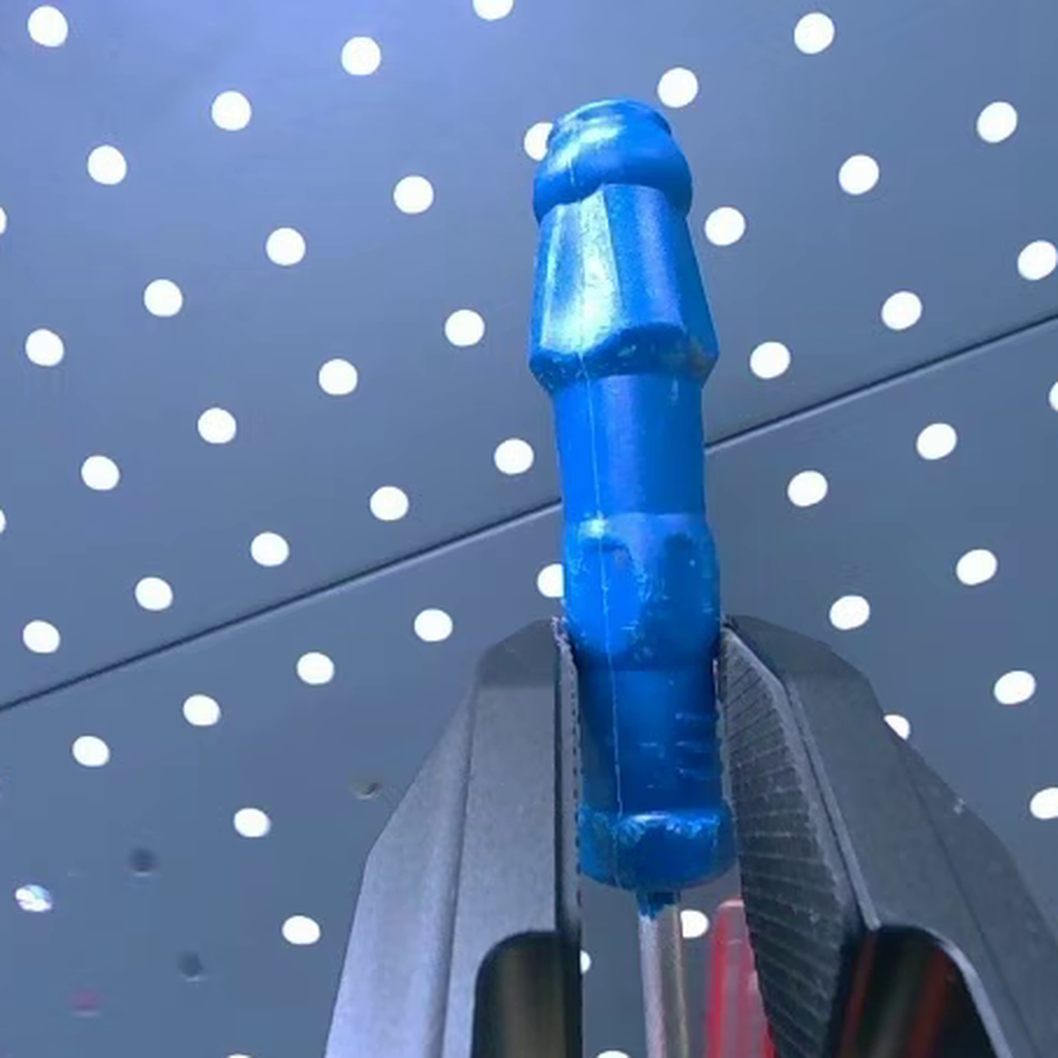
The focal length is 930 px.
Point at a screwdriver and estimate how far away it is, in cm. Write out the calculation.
Location: (621, 320)
Edge pixels: (566, 612), (719, 607)
Size in pixels = sqrt((719 - 566)^2 + (612 - 607)^2) = 153 px
Actual size: about 1.6 cm
Distance from the camera = focal length * actual size / size in pixels = 930 * 1.6 / 153 = 9.7 cm
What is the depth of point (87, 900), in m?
0.178
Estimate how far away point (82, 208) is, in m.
0.162
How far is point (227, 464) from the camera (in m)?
0.167
